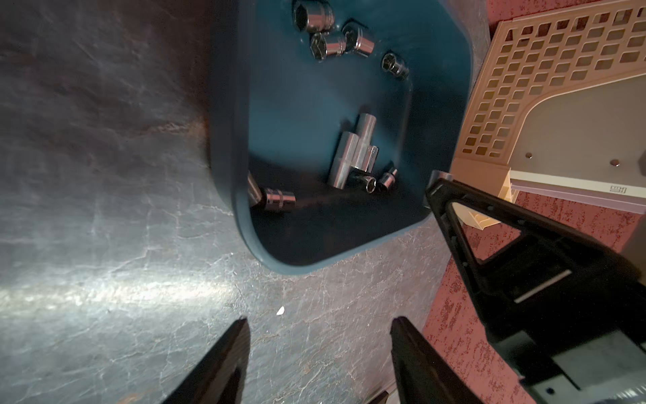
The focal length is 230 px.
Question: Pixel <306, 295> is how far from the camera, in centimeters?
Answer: about 24.4 centimeters

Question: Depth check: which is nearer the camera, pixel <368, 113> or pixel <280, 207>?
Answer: pixel <280, 207>

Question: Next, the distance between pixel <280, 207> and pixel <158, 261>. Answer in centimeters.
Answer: about 8.0 centimeters

